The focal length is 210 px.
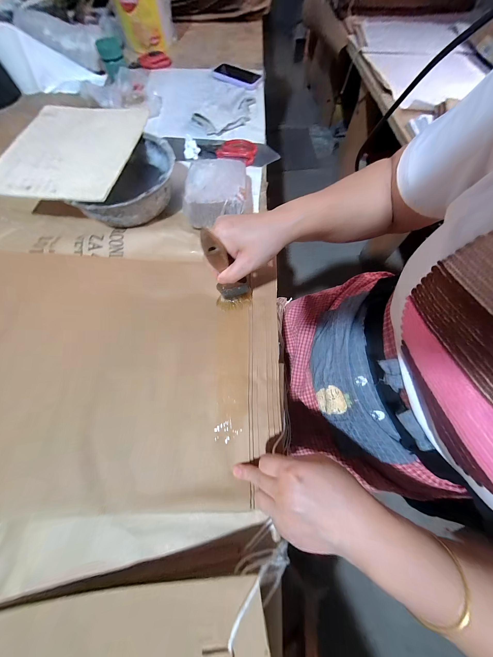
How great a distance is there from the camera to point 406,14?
1124 mm

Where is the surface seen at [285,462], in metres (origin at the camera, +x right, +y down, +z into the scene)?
(0.040, 0.138, 0.214)

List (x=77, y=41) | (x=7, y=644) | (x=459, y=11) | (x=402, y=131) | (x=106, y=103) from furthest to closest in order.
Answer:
(x=459, y=11) → (x=402, y=131) → (x=77, y=41) → (x=106, y=103) → (x=7, y=644)

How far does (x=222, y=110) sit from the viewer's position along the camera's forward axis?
0.57m

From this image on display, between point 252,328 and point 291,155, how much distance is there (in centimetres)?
181.1

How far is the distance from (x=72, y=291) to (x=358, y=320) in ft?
1.45

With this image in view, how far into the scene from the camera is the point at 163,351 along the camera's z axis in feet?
1.01

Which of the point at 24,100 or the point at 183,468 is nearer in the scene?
the point at 183,468

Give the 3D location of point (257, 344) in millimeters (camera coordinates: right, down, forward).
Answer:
(18, 25, 328)

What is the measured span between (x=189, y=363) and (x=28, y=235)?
17.87 inches

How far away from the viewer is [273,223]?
0.24 meters

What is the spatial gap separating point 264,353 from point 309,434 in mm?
190

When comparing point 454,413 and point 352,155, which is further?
point 352,155

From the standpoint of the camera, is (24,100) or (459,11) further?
(459,11)

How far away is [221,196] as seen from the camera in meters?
0.37

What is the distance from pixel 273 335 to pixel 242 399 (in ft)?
0.36

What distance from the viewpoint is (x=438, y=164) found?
0.20m

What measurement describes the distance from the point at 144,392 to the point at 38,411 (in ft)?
0.41

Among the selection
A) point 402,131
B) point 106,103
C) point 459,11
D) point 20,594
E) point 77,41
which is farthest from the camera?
point 459,11

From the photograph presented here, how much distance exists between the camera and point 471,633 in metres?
0.16

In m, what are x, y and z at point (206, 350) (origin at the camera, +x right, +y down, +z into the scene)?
(-0.062, 0.034, 0.320)

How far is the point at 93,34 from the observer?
67.5cm

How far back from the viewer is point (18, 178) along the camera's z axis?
37.2cm
